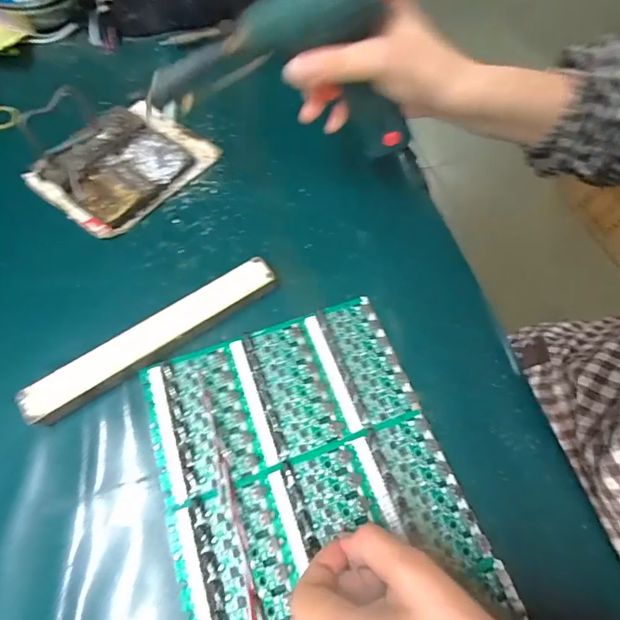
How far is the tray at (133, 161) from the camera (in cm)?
37.9
